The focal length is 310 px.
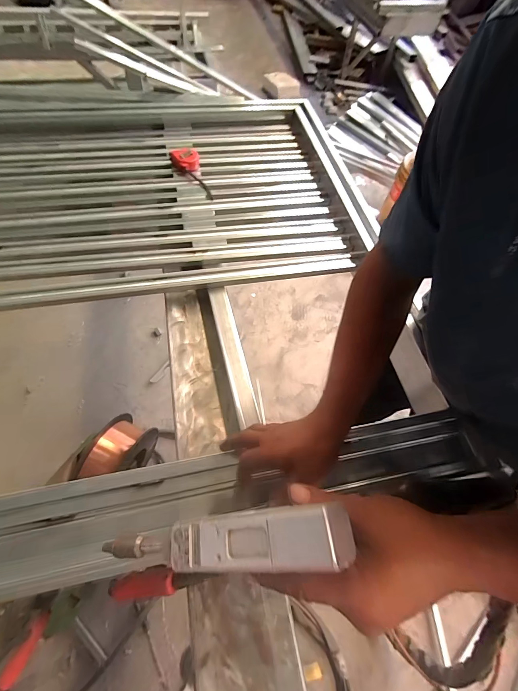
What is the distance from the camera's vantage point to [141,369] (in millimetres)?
1399

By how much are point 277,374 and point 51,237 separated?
102.5 centimetres

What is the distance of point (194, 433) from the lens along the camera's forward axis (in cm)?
58.2

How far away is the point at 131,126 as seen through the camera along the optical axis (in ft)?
2.916

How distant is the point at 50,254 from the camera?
0.673 metres

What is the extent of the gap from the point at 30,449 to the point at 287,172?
1.386 metres

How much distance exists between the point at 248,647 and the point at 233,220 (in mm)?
815

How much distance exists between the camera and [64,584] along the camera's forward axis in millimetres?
398

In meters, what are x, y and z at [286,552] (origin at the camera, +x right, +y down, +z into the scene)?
(0.017, 0.128, 0.208)

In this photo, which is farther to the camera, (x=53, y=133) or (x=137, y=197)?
(x=53, y=133)

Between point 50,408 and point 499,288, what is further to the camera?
point 50,408

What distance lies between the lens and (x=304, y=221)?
31.32 inches

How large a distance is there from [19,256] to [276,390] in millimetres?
1032

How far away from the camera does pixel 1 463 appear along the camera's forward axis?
3.938ft

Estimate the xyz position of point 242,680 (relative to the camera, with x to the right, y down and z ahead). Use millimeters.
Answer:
(-23, 456, 467)

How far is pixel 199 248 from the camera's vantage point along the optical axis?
71.8 cm

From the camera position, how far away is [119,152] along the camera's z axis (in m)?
0.855

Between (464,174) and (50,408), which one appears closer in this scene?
(464,174)

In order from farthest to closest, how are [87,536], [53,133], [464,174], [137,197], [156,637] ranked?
[156,637] → [53,133] → [137,197] → [87,536] → [464,174]

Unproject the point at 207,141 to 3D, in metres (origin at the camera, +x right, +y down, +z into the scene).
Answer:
(-0.160, -0.633, 0.916)

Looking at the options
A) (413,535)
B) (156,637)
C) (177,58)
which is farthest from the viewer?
(177,58)

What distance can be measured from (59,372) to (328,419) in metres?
1.317

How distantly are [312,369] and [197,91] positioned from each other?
121.1 cm
